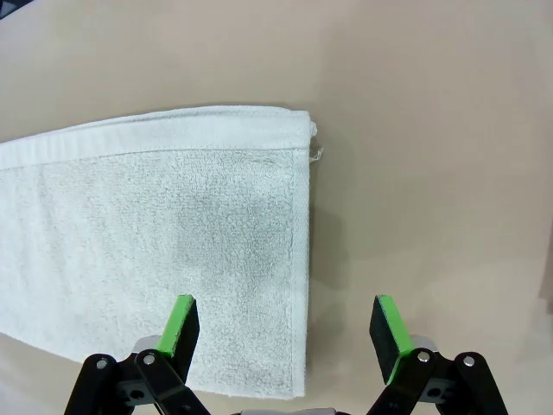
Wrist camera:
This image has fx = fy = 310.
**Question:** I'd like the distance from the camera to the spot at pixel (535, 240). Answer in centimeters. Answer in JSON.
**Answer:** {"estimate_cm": 14.8}

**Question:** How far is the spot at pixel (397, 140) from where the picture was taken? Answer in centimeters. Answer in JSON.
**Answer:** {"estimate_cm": 14.5}

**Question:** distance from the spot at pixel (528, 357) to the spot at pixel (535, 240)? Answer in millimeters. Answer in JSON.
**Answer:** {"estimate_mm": 106}

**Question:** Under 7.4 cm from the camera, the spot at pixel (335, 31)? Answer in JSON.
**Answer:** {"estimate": false}

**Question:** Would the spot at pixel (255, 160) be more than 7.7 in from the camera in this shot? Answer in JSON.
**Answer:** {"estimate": false}

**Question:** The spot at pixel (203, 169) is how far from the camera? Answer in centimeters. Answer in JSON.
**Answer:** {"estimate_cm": 15.7}

